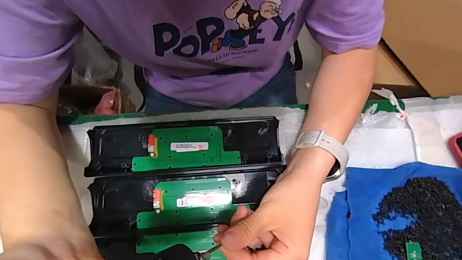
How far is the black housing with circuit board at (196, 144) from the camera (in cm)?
32.6
